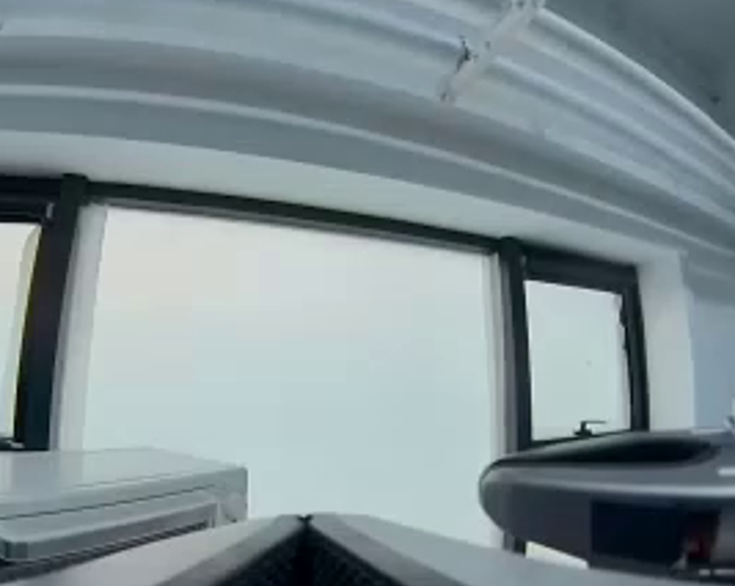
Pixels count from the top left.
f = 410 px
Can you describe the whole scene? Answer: The camera looks up at a row of windows with dark frames and a pale, blank view outside. Light-coloured ridges run along the ceiling above them and look curved. Along the bottom are a pale boxy object on the left, a rounded grey object on the right, and angled grey parts in the middle.
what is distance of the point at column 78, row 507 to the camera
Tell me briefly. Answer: Maybe 1.1 ft.
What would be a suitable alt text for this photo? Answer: An upward, wide-angle view of dark-framed windows beneath a pale ceiling, with grey equipment along the bottom edge.
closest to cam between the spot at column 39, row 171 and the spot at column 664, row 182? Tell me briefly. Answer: I'd say the spot at column 39, row 171.
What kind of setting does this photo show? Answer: It shows the inside of a room, looking up towards the windows and ceiling.
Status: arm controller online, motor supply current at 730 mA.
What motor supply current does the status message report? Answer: The motor supply current is reported as 730 mA.
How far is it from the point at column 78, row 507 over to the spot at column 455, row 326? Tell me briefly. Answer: Best guess: 4.8 ft.
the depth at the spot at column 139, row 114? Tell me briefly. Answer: Estimated at 3.2 ft.
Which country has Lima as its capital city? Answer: Peru
